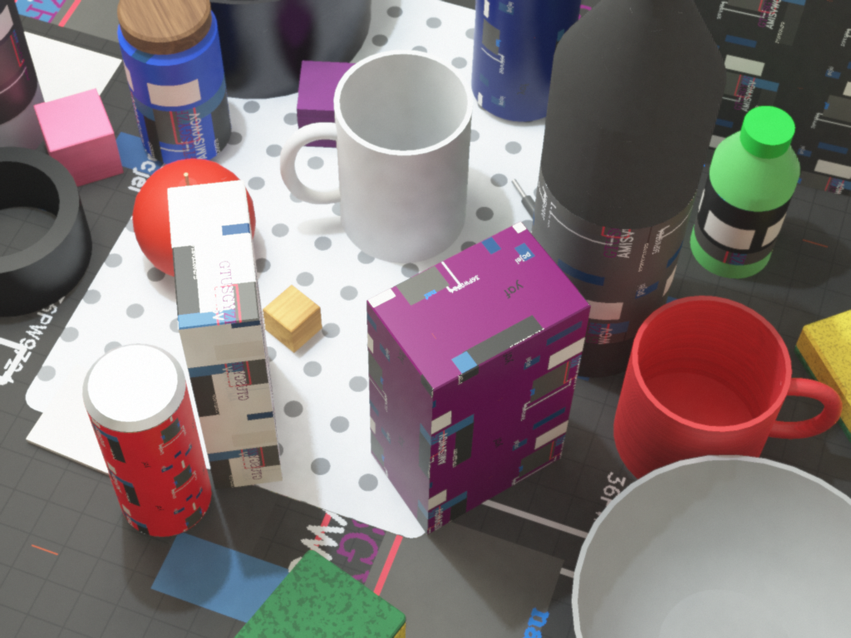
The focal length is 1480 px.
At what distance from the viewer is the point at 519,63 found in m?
0.975

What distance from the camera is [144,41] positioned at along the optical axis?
90.2 centimetres

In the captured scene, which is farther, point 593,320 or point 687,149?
point 593,320

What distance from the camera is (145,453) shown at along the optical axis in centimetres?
76.5

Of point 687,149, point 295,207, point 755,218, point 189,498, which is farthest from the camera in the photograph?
point 295,207

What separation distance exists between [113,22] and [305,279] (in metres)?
0.273

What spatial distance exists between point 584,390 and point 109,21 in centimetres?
45.2

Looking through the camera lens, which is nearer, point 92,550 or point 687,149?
point 687,149

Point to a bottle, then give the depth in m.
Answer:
[746,195], 0.892 m

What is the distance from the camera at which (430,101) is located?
0.946 meters

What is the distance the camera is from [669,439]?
0.825 m

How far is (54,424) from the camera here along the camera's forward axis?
89.0 cm

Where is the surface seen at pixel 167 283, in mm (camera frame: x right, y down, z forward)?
(-166, -23, 952)

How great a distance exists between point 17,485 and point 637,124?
423 millimetres

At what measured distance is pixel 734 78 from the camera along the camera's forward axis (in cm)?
94.2

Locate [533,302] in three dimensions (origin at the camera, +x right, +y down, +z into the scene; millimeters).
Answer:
(55, -8, 747)

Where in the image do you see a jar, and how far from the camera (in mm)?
(175, 77), 925 mm

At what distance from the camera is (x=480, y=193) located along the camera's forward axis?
0.996 meters

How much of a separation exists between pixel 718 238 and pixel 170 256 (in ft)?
1.128
